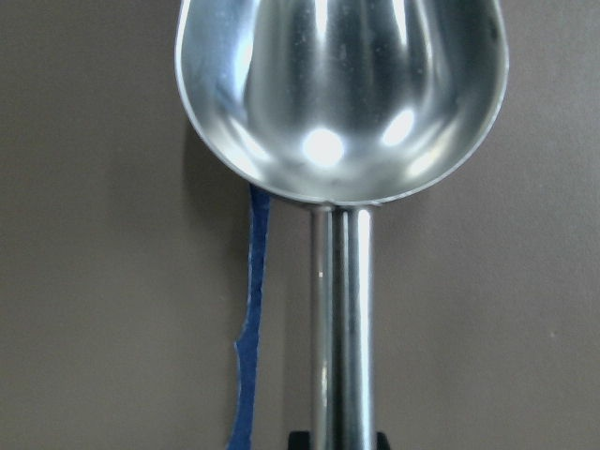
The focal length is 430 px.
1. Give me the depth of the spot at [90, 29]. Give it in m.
0.170 m.
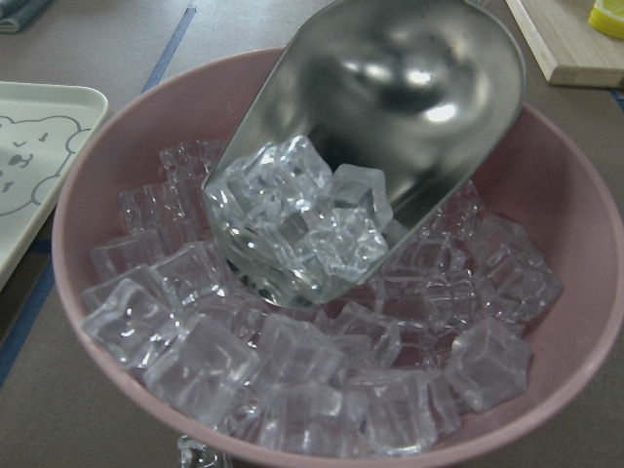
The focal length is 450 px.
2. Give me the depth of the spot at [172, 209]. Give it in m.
0.195 m.
